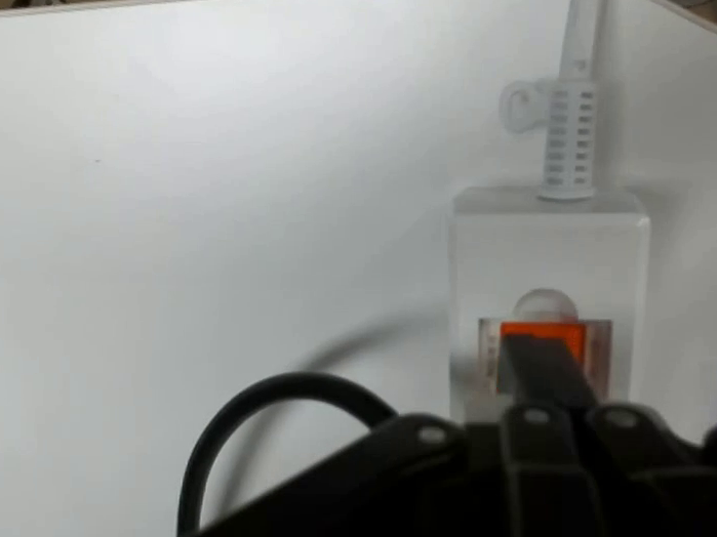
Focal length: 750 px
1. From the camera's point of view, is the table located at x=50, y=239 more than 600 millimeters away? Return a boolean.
False
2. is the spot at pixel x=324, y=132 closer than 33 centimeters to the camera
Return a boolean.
True
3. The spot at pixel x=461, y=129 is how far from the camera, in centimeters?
The depth is 21.6 centimeters.
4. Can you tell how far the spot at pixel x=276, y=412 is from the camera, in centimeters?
Roughly 25.1 centimeters from the viewpoint.
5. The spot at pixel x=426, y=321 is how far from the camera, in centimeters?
Around 23.3 centimeters.
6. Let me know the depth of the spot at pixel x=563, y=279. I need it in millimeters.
Estimated at 181 millimeters.
